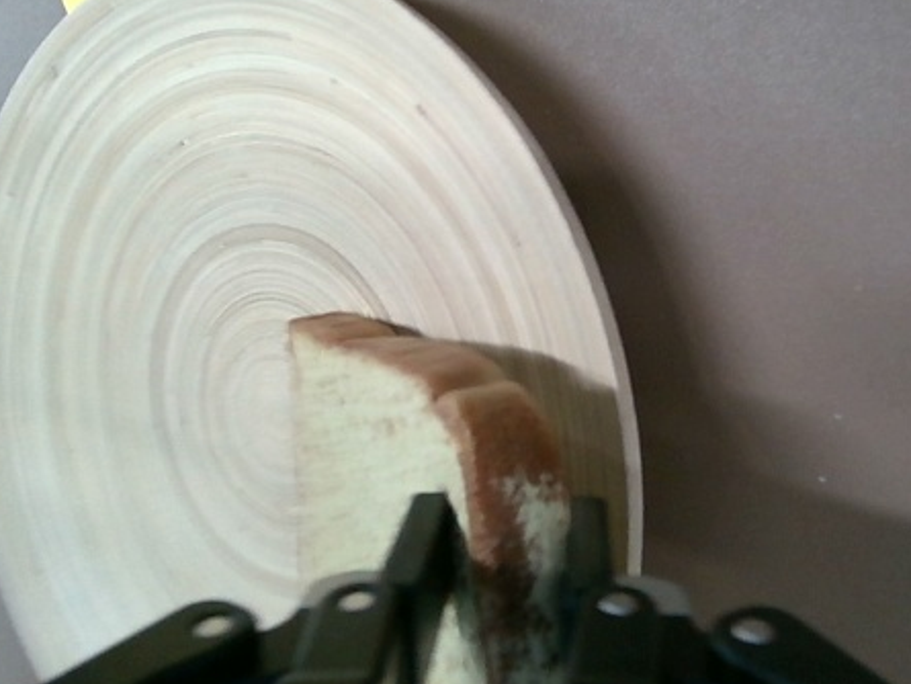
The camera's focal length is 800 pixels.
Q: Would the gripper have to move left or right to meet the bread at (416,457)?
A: left
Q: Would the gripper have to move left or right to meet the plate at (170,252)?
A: left
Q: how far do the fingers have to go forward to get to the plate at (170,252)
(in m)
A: 0.117
